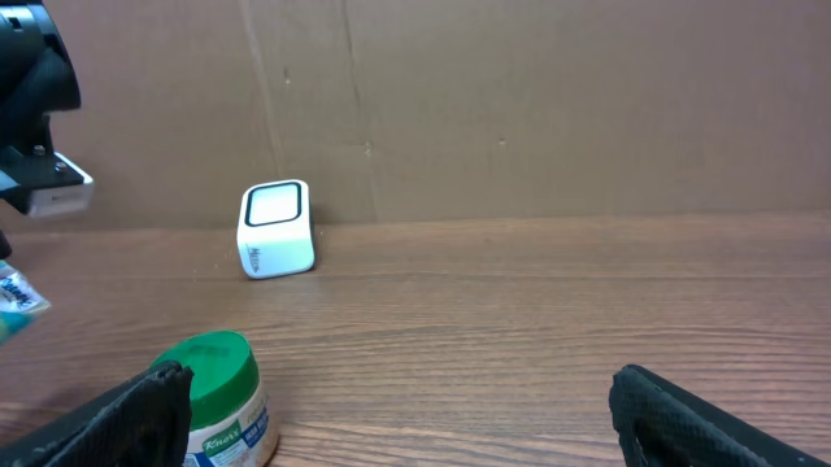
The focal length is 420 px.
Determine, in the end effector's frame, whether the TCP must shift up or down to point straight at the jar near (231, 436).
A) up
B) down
B)
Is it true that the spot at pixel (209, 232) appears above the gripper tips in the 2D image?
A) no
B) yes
B)
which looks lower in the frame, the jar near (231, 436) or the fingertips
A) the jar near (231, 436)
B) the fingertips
A)
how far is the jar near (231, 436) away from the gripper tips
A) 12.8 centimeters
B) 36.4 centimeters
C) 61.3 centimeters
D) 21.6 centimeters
D)
